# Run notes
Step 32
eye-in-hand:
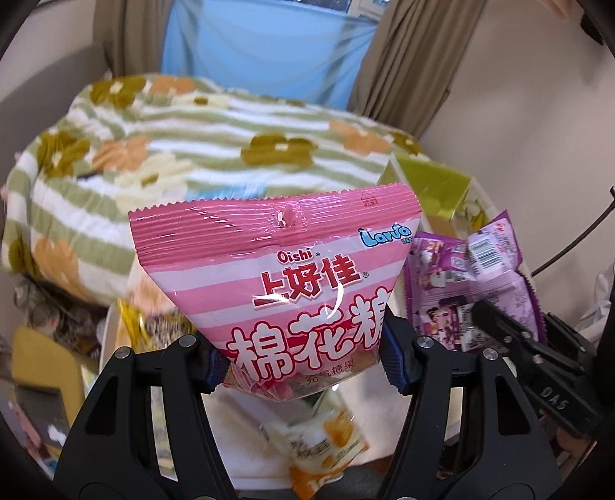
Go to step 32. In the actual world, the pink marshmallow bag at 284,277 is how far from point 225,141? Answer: They're about 80.2 cm apart.
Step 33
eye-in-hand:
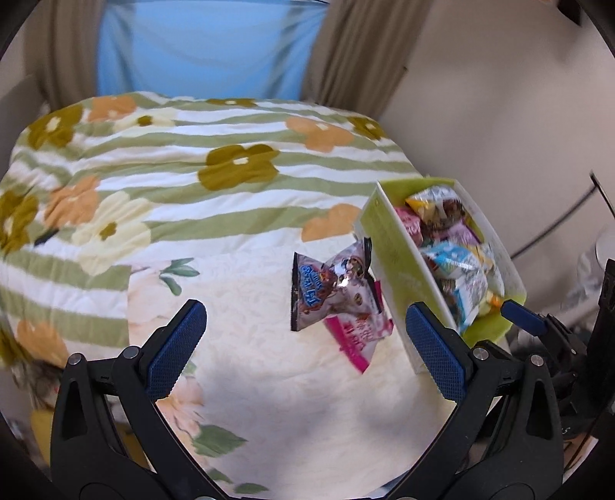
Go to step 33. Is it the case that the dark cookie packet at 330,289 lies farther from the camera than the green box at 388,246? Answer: no
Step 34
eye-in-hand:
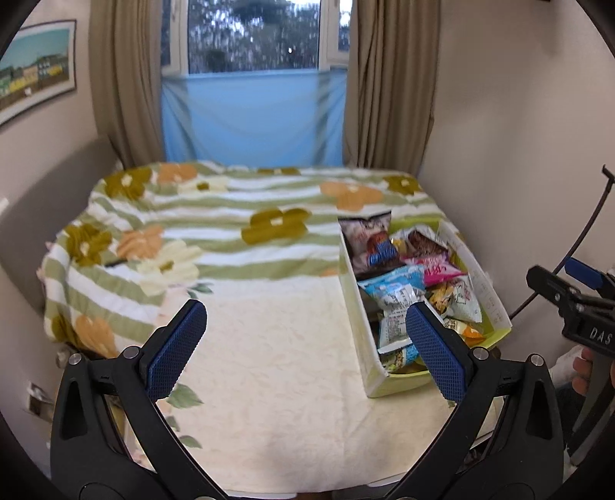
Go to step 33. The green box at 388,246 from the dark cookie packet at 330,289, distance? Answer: About 12.3 cm.
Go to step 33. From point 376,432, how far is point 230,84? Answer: The distance is about 139.2 cm.
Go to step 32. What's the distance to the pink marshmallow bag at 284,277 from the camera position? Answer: Approximately 7.8 cm.
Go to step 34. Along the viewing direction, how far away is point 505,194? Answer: Its depth is about 68.1 cm.
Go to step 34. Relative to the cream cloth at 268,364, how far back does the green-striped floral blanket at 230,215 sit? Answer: 59.4 cm farther.
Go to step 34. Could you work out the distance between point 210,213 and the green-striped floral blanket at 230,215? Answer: 9.1 cm or so.
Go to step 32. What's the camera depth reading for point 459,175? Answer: It's roughly 42.1 cm from the lens.
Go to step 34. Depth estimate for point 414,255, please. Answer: About 39.9 cm from the camera.
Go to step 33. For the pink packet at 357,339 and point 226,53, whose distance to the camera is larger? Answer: Point 226,53 sits farther back.
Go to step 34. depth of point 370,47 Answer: The camera is 90.2 cm from point 370,47.
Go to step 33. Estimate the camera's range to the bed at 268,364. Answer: About 26.5 cm.
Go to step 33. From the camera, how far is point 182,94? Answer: Maybe 91.8 cm.
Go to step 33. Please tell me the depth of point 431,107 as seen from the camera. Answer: It's about 92.9 cm away.
